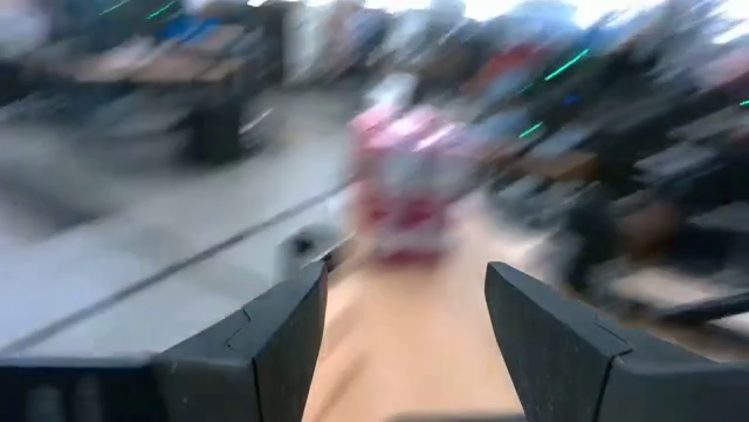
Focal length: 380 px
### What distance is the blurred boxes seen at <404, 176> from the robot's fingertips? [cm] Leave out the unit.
31.1

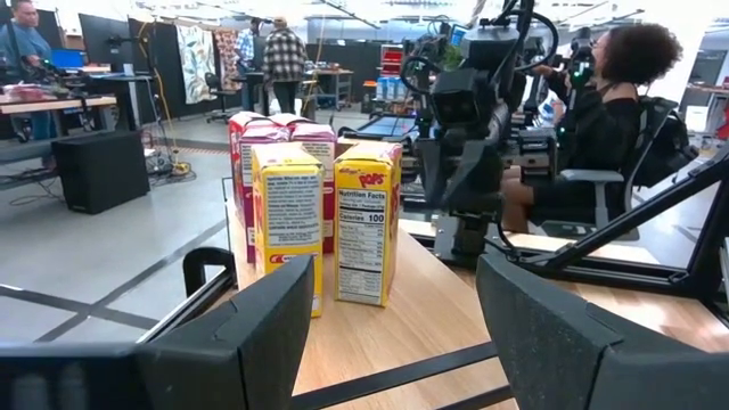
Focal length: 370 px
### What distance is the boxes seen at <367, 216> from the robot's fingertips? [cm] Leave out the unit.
16.5

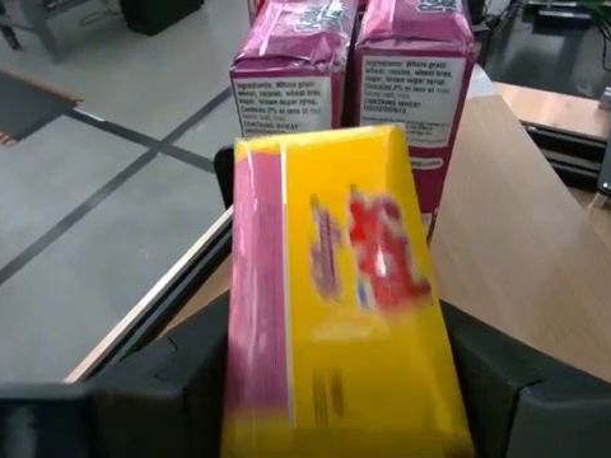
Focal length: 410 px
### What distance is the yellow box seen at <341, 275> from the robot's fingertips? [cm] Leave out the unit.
3.1

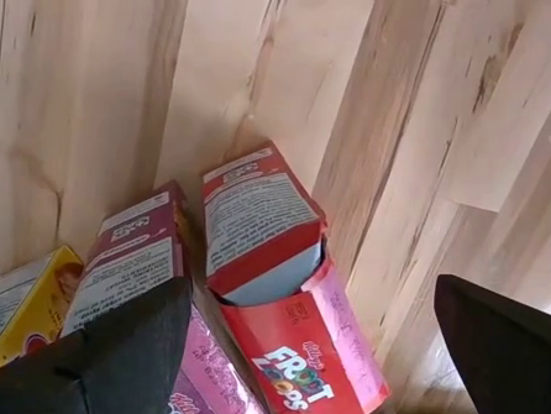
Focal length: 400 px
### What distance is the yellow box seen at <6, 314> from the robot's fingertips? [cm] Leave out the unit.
14.2

